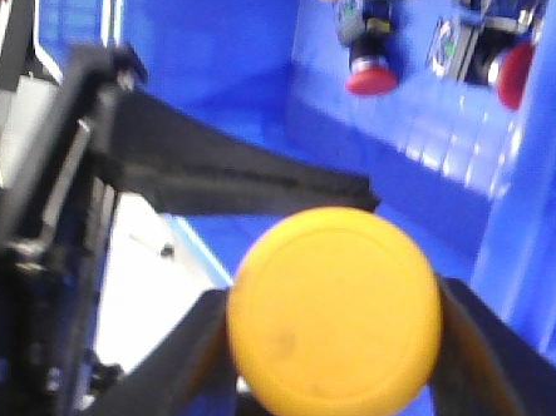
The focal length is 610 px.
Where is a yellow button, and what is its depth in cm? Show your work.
Location: (334, 312)
Edge pixels: (227, 318), (441, 318)
Size in pixels = 441 - 227 = 214 px
Physical size ~ 3.4 cm
Depth = focal length * physical size / size in pixels = 610 * 3.4 / 214 = 9.7 cm
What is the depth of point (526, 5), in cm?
30.9
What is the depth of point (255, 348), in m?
0.10
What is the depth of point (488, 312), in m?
0.10
